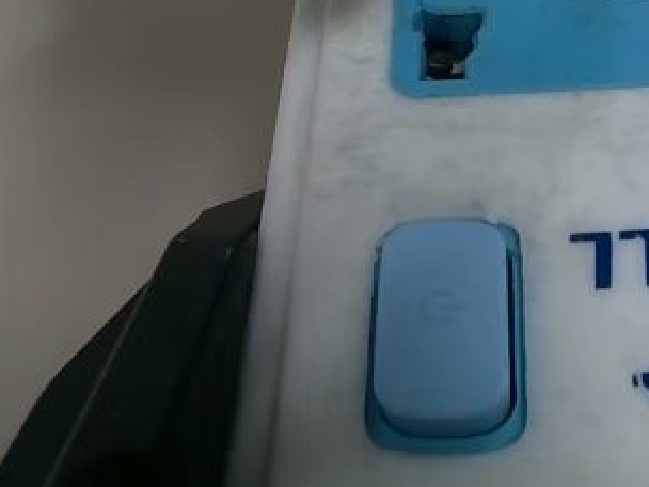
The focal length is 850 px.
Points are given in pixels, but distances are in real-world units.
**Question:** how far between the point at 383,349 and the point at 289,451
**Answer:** 11 mm

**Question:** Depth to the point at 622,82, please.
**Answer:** 76 mm

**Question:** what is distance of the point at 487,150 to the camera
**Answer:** 76 mm

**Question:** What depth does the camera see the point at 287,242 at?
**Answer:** 76 mm

